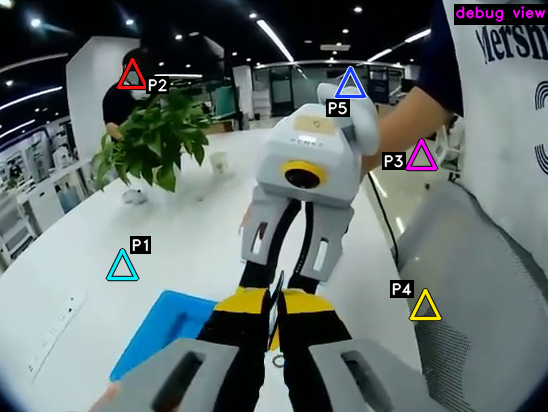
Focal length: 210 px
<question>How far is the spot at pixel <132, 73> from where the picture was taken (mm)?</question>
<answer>968 millimeters</answer>
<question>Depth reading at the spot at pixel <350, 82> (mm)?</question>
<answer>4917 millimeters</answer>
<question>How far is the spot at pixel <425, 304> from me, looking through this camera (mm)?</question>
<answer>237 millimeters</answer>
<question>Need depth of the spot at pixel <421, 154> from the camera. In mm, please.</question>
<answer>3117 millimeters</answer>
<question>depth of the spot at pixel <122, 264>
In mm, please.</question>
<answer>369 millimeters</answer>
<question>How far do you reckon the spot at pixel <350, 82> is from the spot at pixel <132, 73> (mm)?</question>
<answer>5634 millimeters</answer>
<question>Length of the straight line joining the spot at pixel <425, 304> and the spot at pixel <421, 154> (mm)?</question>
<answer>3943 millimeters</answer>
